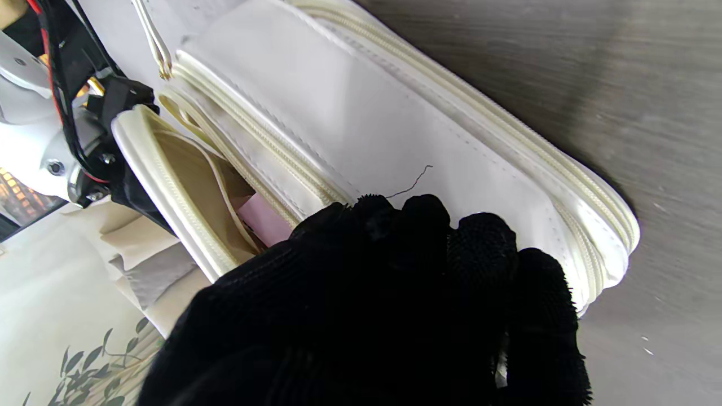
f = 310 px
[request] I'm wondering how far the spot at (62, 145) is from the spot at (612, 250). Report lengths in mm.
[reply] About 357 millimeters.
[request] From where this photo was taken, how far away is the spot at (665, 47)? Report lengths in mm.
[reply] About 86 millimeters.
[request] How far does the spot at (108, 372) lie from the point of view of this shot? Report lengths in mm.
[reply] About 625 millimeters.
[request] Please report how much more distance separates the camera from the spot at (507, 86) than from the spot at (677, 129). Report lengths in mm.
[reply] About 29 millimeters.
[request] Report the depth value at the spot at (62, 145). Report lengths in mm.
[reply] About 235 millimeters.
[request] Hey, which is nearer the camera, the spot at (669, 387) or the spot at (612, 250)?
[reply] The spot at (612, 250).
